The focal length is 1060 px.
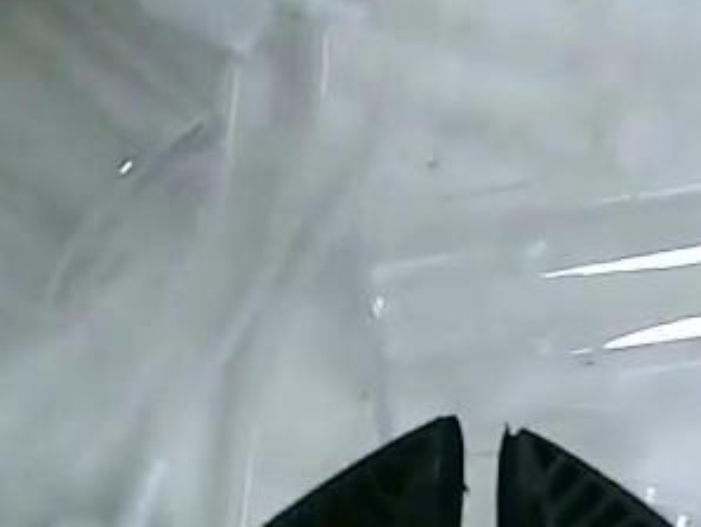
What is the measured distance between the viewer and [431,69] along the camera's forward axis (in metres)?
0.198

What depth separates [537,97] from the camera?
0.647 ft

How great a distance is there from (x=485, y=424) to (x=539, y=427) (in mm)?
10

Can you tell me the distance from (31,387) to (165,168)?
0.147ft

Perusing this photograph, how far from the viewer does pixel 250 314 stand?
0.199 metres

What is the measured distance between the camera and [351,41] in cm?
19.9

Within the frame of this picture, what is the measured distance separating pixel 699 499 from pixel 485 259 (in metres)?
0.061

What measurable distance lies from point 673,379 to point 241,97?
0.311ft

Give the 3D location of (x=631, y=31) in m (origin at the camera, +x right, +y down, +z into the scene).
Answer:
(0.052, -0.044, 0.197)

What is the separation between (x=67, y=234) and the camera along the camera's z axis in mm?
198

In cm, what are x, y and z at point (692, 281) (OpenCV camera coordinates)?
(6.4, 0.3, 19.4)

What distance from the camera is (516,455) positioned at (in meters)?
0.133

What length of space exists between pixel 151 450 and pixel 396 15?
0.295 feet

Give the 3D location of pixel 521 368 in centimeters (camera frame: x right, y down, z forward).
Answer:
(3.2, 1.9, 19.6)

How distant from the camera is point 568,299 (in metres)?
0.196

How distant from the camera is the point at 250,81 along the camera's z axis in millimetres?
198

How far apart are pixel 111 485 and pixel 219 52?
0.079 metres

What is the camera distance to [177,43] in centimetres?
19.8
